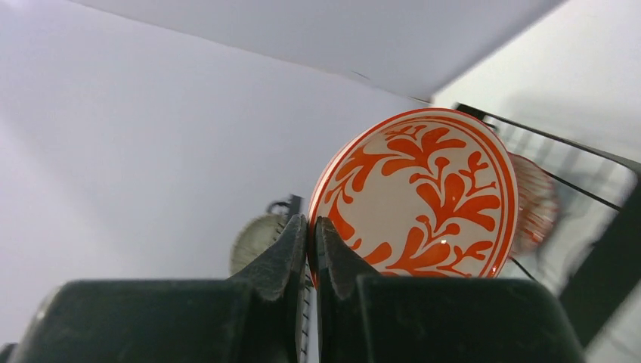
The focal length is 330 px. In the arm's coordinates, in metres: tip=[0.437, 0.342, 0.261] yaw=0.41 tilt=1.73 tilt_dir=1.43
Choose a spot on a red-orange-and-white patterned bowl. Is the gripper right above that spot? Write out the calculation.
Red-orange-and-white patterned bowl: pixel (415, 196)
Where the gripper would land: right of the image
Offset right in the image ≈ 0.020 m, ignoring height (the point only appears left of the landing spot because of the viewpoint)
Offset up in the image ≈ 0.019 m
Image right, in the arm's axes = (cos(yaw), sin(yaw)) = (cos(0.41), sin(0.41)) = (0.917, 0.399)
Image up, in the arm's axes = (-sin(yaw), cos(yaw)) = (-0.399, 0.917)
Move = offset right × image right + offset up × image up = 0.020 × (0.917, 0.399) + 0.019 × (-0.399, 0.917) = (0.011, 0.025) m
Goal = tip + move = (0.437, 0.342) + (0.011, 0.025) = (0.448, 0.367) m
Distance to move = √(0.011² + 0.025²) = 0.027 m
Lined up (within 0.02 m)? 0.027 ≥ 0.02, so no
